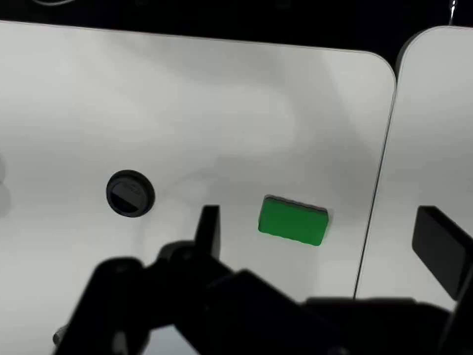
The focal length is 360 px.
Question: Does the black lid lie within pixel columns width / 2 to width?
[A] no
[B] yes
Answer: [A]

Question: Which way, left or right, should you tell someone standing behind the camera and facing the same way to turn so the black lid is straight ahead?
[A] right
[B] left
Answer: [B]

